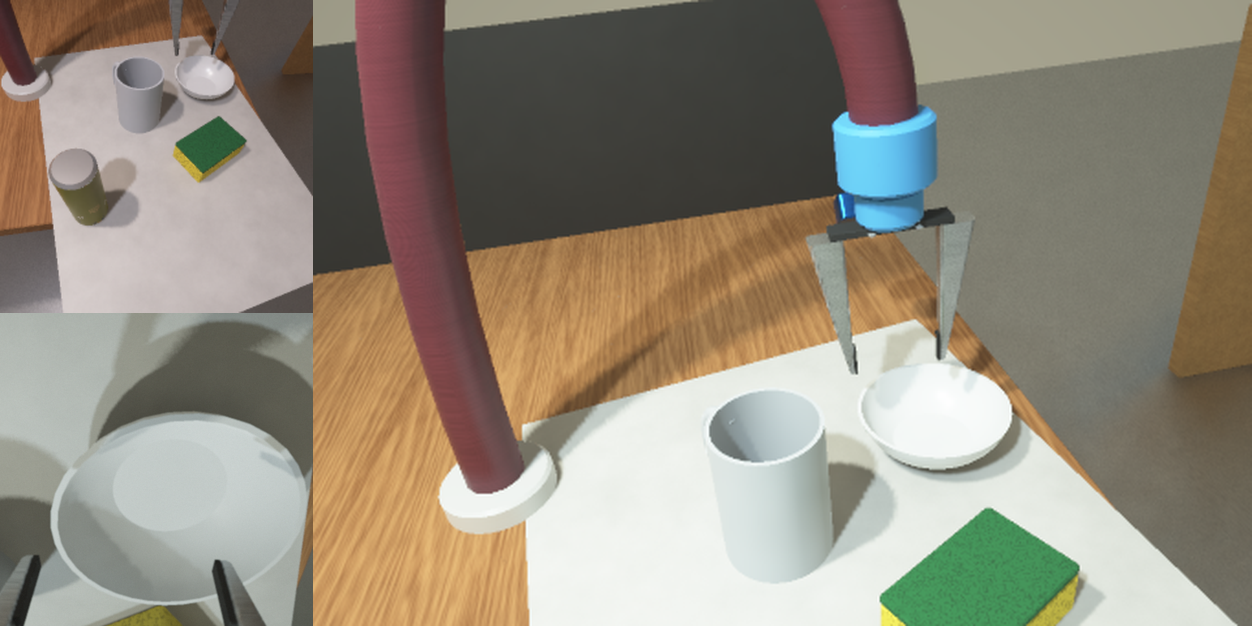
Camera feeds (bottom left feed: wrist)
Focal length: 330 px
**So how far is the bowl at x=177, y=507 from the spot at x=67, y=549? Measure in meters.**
It comes to 0.069 m.

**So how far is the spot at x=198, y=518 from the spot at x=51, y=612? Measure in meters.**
It comes to 0.147 m.

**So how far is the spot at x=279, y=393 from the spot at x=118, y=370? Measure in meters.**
It comes to 0.080 m.

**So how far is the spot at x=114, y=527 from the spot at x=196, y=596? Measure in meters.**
It comes to 0.064 m.

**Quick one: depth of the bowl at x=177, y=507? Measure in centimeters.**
About 20.0 cm.

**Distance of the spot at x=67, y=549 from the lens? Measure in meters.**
Close to 0.169 m.

